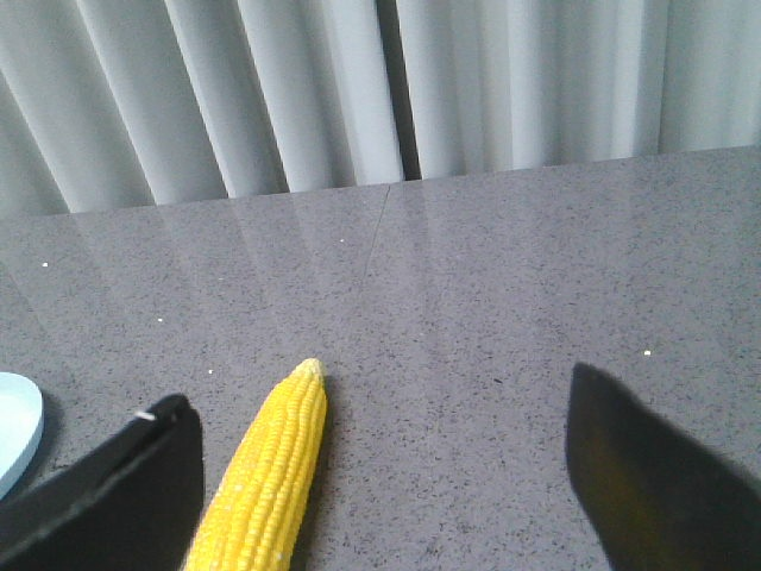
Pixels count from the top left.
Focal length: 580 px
> You're trying to reach the corn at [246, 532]. Move left or right?
Left
> how far forward along the gripper's axis is the corn relative to the finger tips
Round it.
13 centimetres
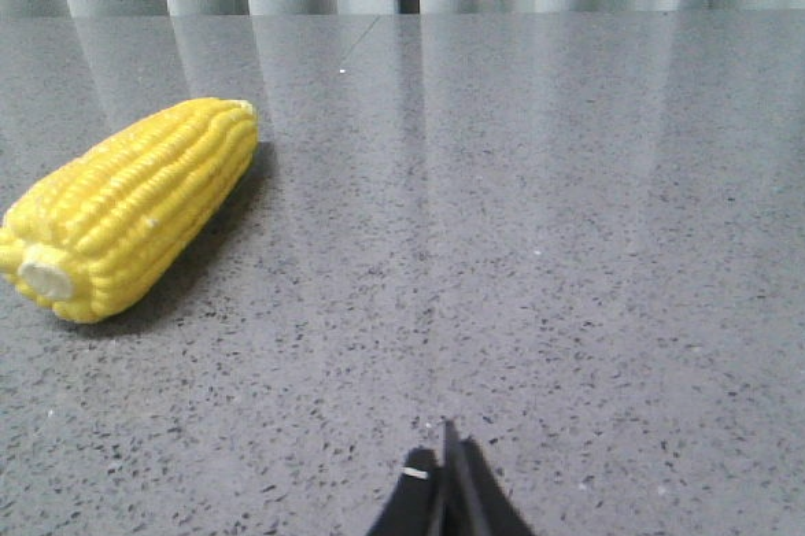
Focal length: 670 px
> You're trying to reach the corn. Move left or right?
Left
> how far forward along the gripper's axis is the corn relative to the finger tips
Round it.
12 centimetres
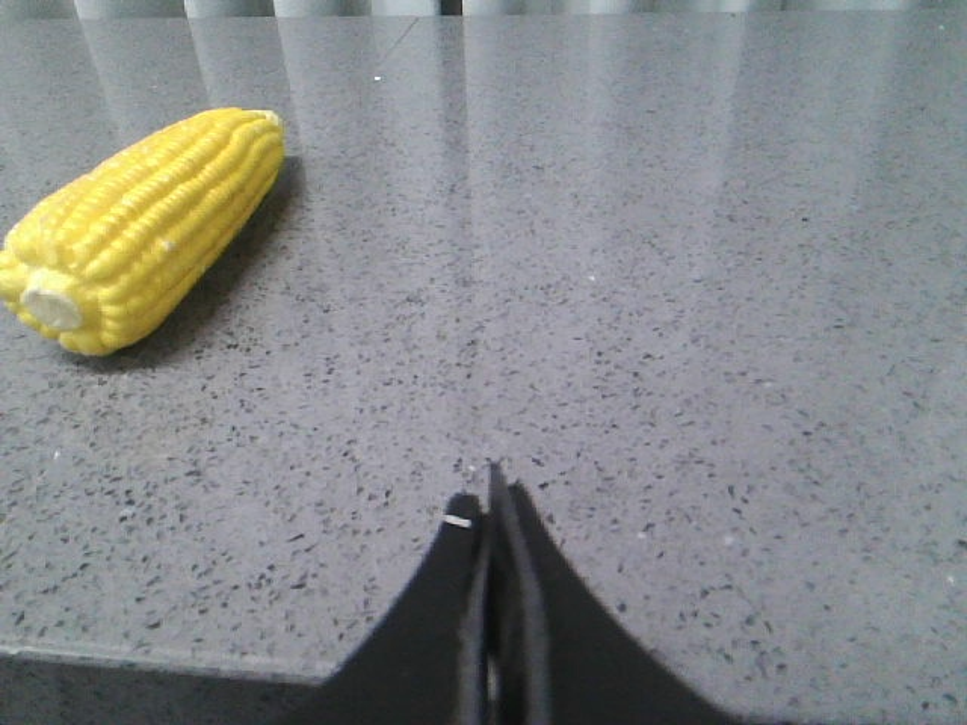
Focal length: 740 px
> You're trying to reach the corn. Move left or right?
Left
> how far forward along the gripper's axis is the corn relative to the finger tips
Round it.
12 centimetres
